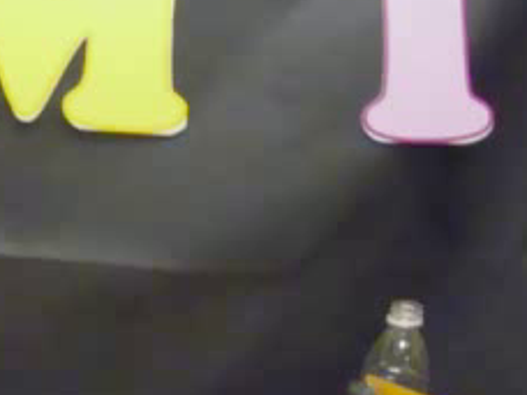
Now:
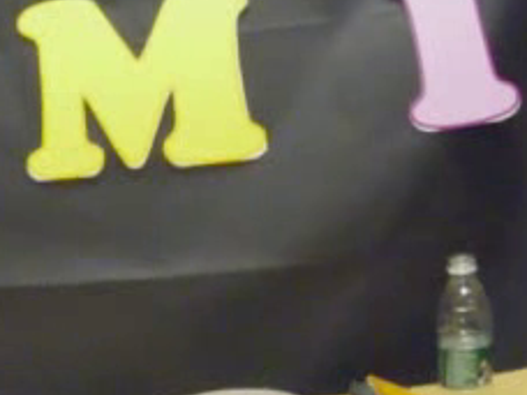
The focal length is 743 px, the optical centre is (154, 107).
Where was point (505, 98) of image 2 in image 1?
[476, 118]
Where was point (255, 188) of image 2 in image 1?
[161, 169]
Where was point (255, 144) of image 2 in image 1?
[171, 118]
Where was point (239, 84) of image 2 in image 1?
[167, 44]
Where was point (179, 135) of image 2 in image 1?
[84, 90]
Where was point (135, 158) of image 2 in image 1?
[27, 108]
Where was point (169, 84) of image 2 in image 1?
[85, 29]
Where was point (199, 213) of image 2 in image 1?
[90, 188]
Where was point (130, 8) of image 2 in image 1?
out of view
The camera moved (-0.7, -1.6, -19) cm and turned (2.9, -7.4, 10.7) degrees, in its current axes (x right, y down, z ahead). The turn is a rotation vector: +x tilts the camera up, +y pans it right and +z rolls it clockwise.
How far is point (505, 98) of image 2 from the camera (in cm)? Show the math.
Same point in image 1: (476, 118)
Lens distortion: too large to triangulate
Estimated depth ≈ 99.5 cm
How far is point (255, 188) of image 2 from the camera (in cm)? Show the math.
Same point in image 1: (161, 169)
Lens distortion: too large to triangulate
Estimated depth ≈ 105.9 cm
